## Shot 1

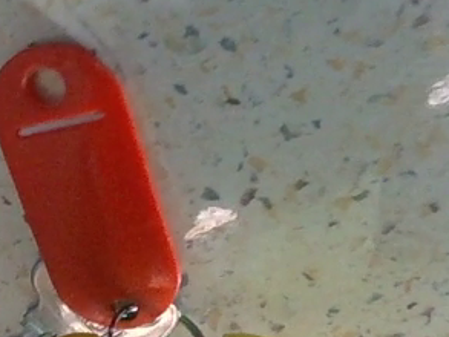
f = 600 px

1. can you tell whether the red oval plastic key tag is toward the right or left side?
left
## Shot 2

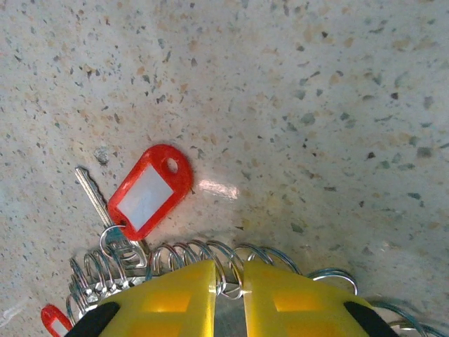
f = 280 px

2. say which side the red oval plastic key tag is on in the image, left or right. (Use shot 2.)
left
